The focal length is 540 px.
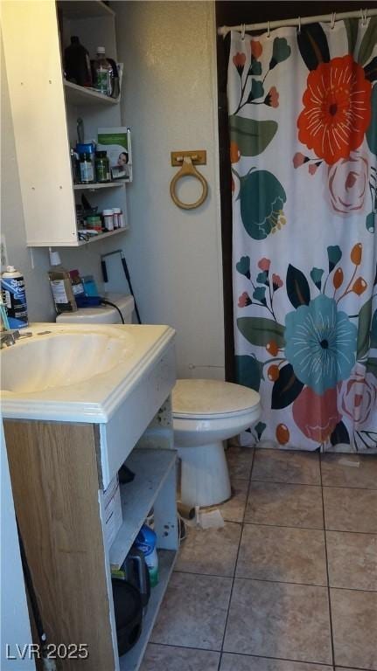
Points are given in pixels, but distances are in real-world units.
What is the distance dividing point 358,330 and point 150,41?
4.88 ft

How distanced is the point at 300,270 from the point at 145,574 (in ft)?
4.49

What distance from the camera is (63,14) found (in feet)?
6.63

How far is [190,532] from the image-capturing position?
2.01 metres

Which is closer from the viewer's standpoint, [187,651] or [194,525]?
[187,651]

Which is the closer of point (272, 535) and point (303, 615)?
point (303, 615)

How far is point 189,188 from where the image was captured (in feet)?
7.72

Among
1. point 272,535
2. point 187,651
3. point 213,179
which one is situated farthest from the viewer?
point 213,179

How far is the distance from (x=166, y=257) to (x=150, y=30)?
93 centimetres

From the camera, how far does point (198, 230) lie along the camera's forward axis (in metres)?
2.39

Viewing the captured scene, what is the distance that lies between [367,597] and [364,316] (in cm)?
112

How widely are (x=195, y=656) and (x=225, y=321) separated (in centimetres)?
140

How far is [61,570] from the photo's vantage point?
3.93 ft

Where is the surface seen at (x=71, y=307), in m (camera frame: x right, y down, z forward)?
(-0.41, -0.10, 1.89)

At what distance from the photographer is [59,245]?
1.72m

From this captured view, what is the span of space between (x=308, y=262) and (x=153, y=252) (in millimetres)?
688

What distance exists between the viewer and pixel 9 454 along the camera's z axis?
1.15 meters

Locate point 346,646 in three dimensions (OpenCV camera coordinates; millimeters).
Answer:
(436, 859, 1498)

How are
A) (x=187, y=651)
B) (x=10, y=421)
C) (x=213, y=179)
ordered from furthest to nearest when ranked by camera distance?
(x=213, y=179), (x=187, y=651), (x=10, y=421)

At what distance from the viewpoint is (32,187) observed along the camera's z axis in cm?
168

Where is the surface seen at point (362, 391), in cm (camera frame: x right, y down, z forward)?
(77, 25, 242)

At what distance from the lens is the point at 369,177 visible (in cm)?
218

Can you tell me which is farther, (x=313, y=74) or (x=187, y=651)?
(x=313, y=74)
